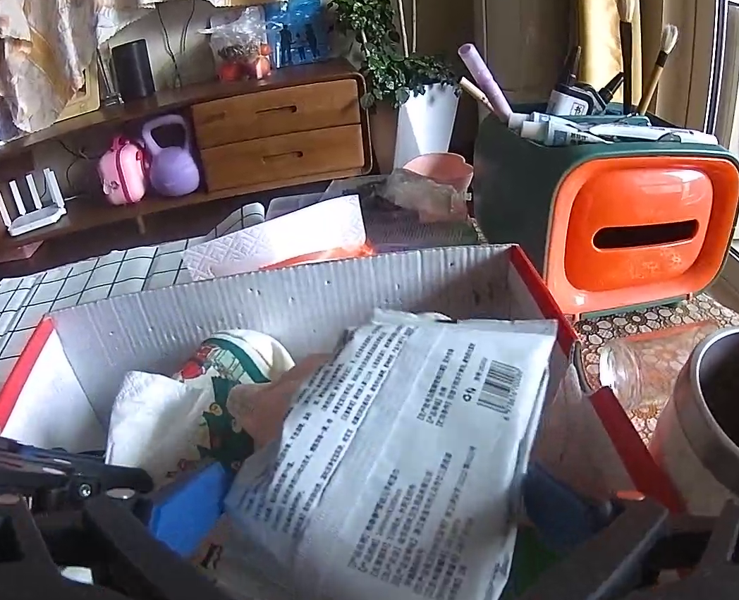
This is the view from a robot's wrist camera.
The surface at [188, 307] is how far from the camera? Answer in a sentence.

The z-distance from the camera to the surface at [188, 307] is 28.3 cm.

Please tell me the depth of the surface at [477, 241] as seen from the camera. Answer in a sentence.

The surface at [477, 241] appears at a camera distance of 43.0 cm.

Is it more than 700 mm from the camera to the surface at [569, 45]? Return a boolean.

True

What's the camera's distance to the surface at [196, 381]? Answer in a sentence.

The distance between the lens and the surface at [196, 381] is 23.2 cm.

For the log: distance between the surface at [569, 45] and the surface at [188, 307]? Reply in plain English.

Straight-line distance, the surface at [569, 45] to the surface at [188, 307]: 147.6 cm.

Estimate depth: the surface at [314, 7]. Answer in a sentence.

The distance from the camera to the surface at [314, 7] is 161.7 cm.

